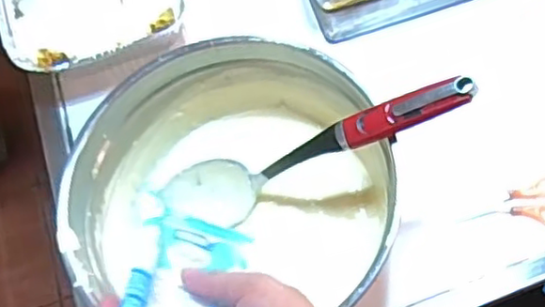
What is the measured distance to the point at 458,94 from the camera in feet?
1.560

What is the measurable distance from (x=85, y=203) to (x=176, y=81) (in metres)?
0.129

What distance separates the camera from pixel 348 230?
56.5 cm

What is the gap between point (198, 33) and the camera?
736 mm

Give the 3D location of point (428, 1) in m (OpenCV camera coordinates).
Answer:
(0.185, -0.182, 0.730)

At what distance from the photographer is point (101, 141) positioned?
1.894 feet

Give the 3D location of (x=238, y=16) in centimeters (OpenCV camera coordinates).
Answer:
(-3.4, -15.2, 71.9)

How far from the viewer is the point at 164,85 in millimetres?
590

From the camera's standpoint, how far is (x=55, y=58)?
72.8 cm

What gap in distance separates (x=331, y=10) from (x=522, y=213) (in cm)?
31.9

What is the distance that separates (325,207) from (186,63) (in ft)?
0.588

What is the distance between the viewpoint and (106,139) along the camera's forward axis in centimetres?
58.1

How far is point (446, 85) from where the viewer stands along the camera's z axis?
476 millimetres

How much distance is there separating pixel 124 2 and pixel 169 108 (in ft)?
0.601

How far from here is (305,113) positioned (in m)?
0.631

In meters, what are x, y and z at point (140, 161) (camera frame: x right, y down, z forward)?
(-0.119, 0.007, 0.626)
